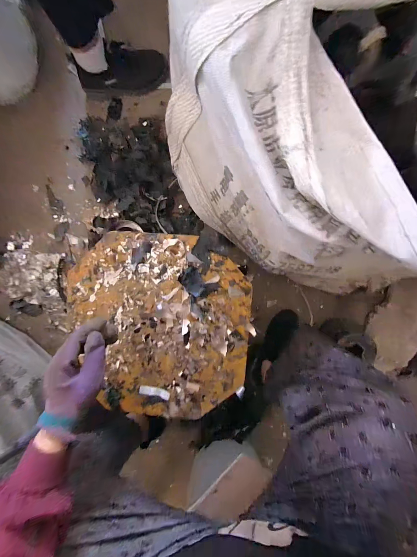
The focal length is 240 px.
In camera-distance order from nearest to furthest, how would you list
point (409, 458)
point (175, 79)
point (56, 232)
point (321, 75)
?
point (409, 458)
point (321, 75)
point (175, 79)
point (56, 232)

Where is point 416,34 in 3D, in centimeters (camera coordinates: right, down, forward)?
(32.6, -38.2, 37.0)

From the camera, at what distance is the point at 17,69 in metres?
0.677

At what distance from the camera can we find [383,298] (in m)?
0.709

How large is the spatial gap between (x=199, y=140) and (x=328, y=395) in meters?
0.501

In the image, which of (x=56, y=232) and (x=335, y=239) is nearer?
(x=335, y=239)

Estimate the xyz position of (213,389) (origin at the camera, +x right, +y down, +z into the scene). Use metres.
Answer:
(0.010, 0.219, 0.469)

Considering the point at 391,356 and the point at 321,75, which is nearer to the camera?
the point at 321,75

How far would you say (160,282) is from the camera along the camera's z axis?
1.498 ft

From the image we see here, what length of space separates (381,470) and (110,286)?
0.486 meters

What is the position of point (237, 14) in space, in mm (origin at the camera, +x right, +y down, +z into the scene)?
(37, -337, 302)

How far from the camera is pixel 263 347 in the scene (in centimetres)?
72.3

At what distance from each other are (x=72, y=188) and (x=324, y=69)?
0.692 m

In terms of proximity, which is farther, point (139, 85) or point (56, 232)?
point (56, 232)

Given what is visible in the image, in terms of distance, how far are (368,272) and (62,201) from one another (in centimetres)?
84.8

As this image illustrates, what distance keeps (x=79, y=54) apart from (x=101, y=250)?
1.694 ft

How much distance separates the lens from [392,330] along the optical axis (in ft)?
2.347

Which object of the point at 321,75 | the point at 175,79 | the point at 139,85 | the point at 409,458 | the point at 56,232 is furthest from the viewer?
the point at 56,232

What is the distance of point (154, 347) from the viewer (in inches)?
18.58

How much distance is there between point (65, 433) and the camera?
29.7cm

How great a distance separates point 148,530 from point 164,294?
1.285 ft

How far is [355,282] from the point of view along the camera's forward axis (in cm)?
57.9

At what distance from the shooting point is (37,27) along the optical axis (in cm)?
64.4
